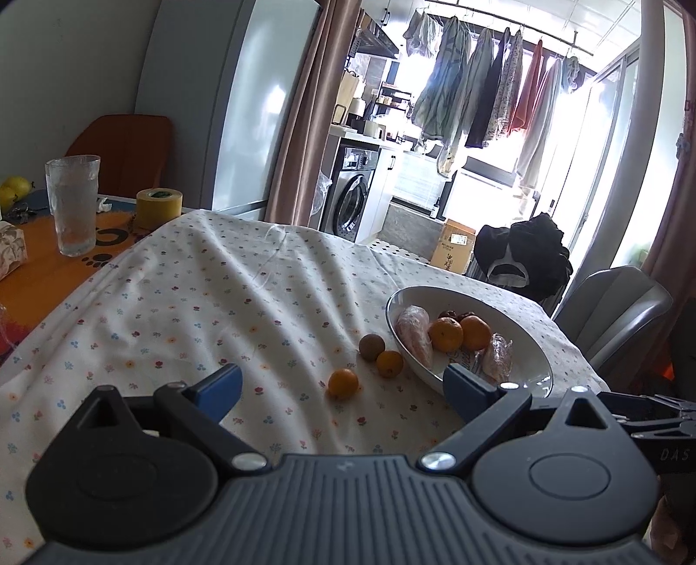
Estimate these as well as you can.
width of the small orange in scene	26 millimetres.
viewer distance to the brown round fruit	306 millimetres.
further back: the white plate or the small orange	The white plate.
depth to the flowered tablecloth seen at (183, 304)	304 millimetres.
